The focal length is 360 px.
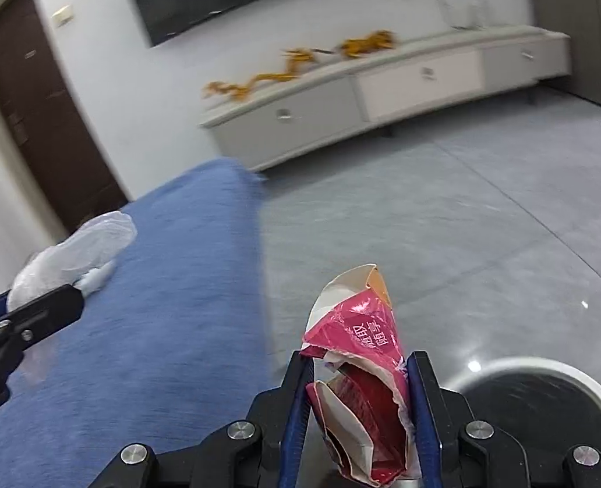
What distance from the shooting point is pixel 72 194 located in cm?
227.3

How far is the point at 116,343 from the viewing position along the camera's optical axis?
0.296 metres

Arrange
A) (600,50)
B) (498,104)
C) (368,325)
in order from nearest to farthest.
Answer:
(368,325), (600,50), (498,104)

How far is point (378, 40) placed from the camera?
138.5cm

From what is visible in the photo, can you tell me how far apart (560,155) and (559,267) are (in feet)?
2.064

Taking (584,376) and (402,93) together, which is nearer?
(584,376)

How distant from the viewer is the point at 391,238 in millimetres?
1014

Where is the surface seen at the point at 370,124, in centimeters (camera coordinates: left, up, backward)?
(-28.4, 51.5, -146.2)

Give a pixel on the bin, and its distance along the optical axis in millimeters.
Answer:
[531,432], 362 millimeters

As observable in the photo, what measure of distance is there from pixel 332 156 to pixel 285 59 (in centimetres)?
51.7

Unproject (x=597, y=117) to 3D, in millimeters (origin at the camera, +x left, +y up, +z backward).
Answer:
(-1351, 646, -1183)

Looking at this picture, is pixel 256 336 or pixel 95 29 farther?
pixel 95 29

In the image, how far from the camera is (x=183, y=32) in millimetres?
1375

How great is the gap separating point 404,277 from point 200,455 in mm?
857

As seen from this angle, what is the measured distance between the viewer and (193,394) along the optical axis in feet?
0.706

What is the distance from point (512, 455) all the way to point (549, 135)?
61.61 inches

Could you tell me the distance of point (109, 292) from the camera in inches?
14.97

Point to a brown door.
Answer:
(41, 107)

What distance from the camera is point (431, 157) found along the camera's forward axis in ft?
4.337
